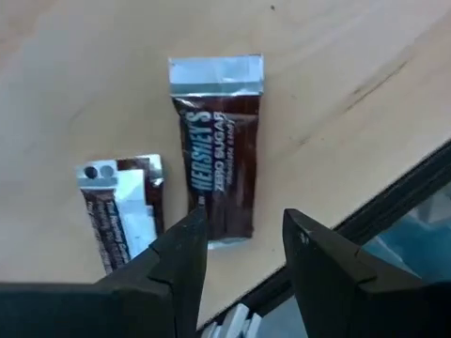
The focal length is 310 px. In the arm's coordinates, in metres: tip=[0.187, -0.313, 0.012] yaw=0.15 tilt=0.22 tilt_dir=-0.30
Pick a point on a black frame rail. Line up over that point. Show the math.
Black frame rail: pixel (407, 188)
Where the gripper would land: (238, 201)
Gap right in the picture ≈ 0.086 m
Gap up in the picture ≈ -0.006 m, after correcting for the viewing angle (in raw pixels, the point is above the landing spot)
Picture right, in the arm's axes = (cos(yaw), sin(yaw)) = (cos(0.15), sin(0.15)) = (0.989, 0.149)
Picture up, in the arm's axes = (-sin(yaw), cos(yaw)) = (-0.149, 0.989)
Move = gap right × picture right + gap up × picture up = 0.086 × (0.989, 0.149) + (-0.006) × (-0.149, 0.989) = (0.086, 0.007) m
New position = tip + move = (0.187, -0.313) + (0.086, 0.007) = (0.273, -0.306) m
Distance to move = √(0.086² + 0.007²) = 0.086 m
Lined up already (within 0.02 m)? 0.086 ≥ 0.02, so no
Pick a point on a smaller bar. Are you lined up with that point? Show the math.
Smaller bar: pixel (121, 211)
Where the gripper would land: (238, 201)
Gap right in the picture ≈ -0.045 m
Gap up in the picture ≈ 0.002 m
Picture right, in the arm's axes = (cos(yaw), sin(yaw)) = (cos(0.15), sin(0.15)) = (0.989, 0.149)
Picture up, in the arm's axes = (-sin(yaw), cos(yaw)) = (-0.149, 0.989)
Move = gap right × picture right + gap up × picture up = -0.045 × (0.989, 0.149) + 0.002 × (-0.149, 0.989) = (-0.045, -0.005) m
New position = tip + move = (0.187, -0.313) + (-0.045, -0.005) = (0.142, -0.318) m
Distance to move = √((-0.045)² + (-0.005)²) = 0.045 m
Lined up (within 0.02 m)? 0.045 ≥ 0.02, so no
